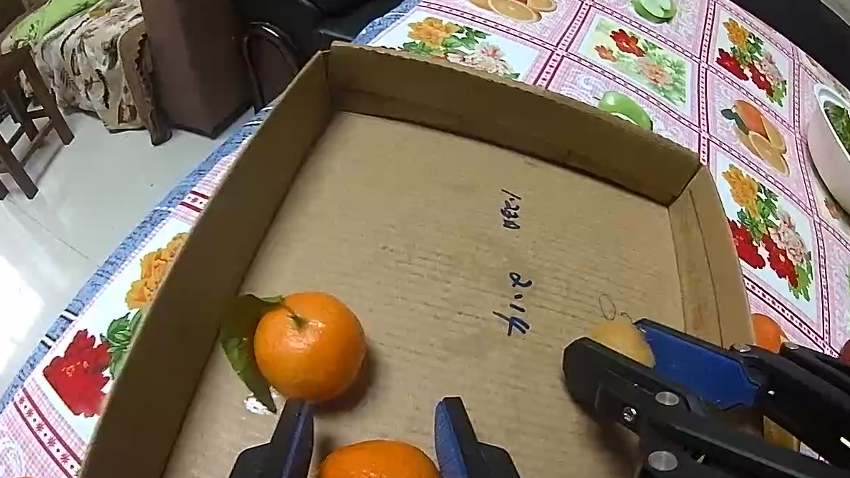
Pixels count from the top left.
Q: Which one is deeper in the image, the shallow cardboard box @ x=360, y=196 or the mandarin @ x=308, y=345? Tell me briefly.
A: The farther one is the shallow cardboard box.
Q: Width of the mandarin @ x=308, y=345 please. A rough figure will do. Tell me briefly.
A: About 3 centimeters, judging by the image.
